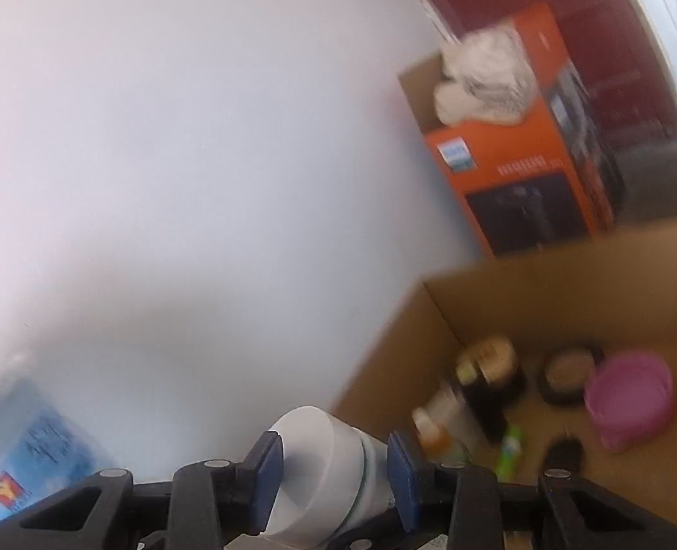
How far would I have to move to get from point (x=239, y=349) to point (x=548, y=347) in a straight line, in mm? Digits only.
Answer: 687
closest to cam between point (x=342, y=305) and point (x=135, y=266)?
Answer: point (x=135, y=266)
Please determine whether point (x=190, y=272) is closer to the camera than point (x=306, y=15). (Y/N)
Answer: Y
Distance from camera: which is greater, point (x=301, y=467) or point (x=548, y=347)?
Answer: point (x=548, y=347)
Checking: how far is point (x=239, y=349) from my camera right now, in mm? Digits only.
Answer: 962
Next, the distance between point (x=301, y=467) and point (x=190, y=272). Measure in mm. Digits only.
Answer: 841
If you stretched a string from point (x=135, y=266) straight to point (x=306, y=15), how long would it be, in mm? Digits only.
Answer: 946
